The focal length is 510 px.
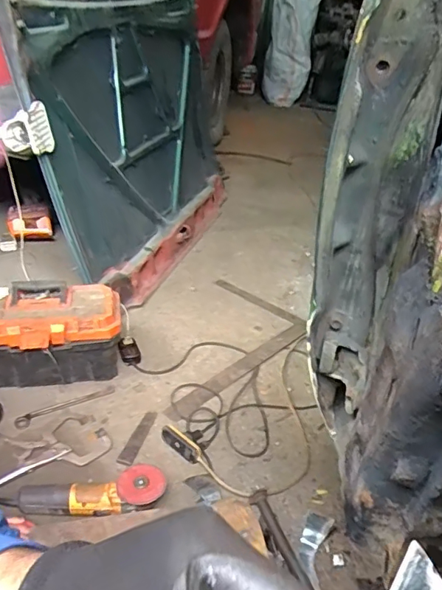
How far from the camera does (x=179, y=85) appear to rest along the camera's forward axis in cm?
217.8

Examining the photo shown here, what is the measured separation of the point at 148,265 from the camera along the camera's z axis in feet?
5.815

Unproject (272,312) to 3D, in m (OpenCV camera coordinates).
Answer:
(0.183, 0.065, 1.794)

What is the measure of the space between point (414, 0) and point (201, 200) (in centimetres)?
188.4

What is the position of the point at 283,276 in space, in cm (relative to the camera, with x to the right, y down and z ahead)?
(25.7, -7.0, 208.7)

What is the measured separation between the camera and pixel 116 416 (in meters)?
1.245

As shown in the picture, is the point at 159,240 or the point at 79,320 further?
the point at 159,240

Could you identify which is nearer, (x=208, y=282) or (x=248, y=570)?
(x=248, y=570)

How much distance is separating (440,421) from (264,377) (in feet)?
3.643

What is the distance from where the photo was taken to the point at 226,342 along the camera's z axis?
155.7 centimetres

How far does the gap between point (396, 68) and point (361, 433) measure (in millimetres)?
319

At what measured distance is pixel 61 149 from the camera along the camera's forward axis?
143.2 centimetres

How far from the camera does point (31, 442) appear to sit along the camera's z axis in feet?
3.724

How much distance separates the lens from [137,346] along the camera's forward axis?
1.460m

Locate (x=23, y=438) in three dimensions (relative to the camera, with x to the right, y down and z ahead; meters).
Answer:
(-0.466, 0.339, 1.166)

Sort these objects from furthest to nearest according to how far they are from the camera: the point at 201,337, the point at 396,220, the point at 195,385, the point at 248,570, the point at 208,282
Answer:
the point at 208,282 > the point at 201,337 > the point at 195,385 > the point at 396,220 > the point at 248,570

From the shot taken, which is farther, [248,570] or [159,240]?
[159,240]

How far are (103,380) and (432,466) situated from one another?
1105 mm

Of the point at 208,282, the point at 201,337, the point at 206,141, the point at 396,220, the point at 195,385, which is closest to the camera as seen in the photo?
the point at 396,220

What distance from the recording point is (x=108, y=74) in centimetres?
162.9

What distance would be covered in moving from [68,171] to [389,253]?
47.08 inches

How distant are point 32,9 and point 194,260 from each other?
98.8 centimetres

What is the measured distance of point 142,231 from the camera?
70.35 inches
